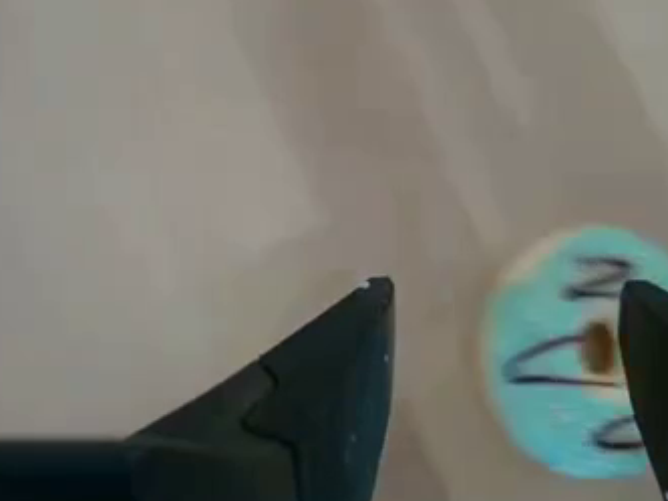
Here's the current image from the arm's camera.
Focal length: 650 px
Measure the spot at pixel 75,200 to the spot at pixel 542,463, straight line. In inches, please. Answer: My estimate is 7.0 inches.
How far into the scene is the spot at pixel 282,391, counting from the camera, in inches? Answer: Approximately 2.8 inches.
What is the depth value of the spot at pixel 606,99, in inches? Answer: Its depth is about 9.9 inches.
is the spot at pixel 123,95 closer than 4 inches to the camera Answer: No.
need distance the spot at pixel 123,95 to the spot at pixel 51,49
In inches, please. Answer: Straight line: 1.1 inches.
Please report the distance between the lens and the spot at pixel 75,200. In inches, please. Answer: The spot at pixel 75,200 sits about 8.8 inches away.
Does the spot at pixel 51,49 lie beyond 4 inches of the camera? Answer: Yes.
